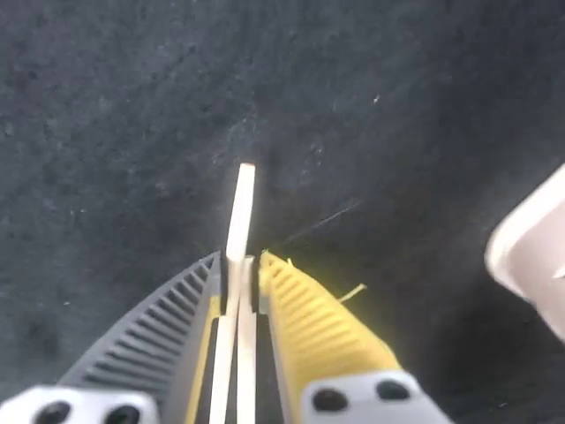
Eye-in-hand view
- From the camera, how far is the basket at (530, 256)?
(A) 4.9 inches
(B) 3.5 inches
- A
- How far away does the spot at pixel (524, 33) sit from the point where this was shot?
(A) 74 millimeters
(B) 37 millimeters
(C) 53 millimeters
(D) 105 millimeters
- D
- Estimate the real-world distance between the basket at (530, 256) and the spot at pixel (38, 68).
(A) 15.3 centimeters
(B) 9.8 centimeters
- A
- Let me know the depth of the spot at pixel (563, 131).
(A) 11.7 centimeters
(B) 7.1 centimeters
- A
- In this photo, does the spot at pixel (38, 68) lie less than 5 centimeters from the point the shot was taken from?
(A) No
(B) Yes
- A
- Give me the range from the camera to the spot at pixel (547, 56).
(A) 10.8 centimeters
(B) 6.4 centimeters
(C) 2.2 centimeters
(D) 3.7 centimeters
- A
